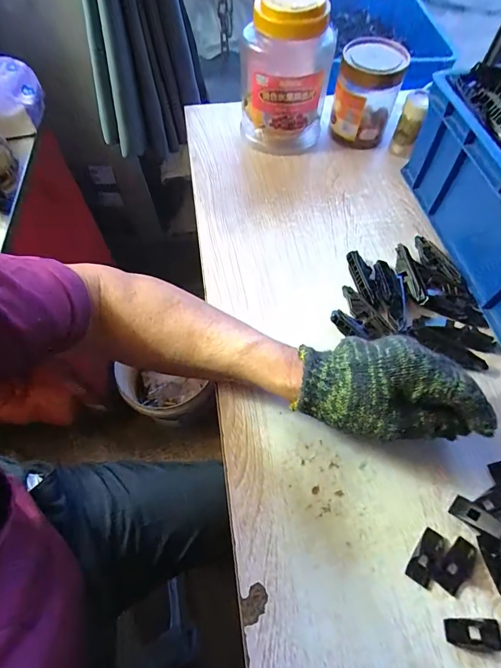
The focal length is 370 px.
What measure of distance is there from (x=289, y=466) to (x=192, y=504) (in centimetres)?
22.7

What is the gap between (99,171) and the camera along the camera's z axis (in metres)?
1.113

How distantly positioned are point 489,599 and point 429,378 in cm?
18.5

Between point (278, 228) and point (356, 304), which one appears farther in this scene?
point (278, 228)

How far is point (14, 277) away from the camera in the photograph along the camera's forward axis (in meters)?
0.255

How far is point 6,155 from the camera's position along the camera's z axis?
54.1cm

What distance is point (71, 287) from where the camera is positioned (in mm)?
292

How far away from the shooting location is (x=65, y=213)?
109.5cm

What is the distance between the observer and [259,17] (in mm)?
423

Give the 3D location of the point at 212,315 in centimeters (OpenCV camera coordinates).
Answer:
(-3.4, -1.7, 33.2)

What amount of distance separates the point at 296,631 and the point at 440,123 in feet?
1.693

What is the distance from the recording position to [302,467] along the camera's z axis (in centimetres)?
33.1

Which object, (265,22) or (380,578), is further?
(265,22)

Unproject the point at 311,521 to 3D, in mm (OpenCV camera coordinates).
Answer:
(52, 160, 311)

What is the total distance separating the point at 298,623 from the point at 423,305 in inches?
12.46

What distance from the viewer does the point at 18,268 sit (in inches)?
10.44

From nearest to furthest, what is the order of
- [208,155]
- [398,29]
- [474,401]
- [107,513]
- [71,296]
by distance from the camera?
[474,401], [71,296], [107,513], [208,155], [398,29]

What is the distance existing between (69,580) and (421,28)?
1.530 m

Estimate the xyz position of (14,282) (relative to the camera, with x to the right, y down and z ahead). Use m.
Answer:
(-0.162, -0.035, 0.251)

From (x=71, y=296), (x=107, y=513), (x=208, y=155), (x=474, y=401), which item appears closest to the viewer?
(x=474, y=401)

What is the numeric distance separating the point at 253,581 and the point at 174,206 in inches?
50.12

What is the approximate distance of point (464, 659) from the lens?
0.881ft

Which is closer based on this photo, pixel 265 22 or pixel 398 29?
pixel 265 22
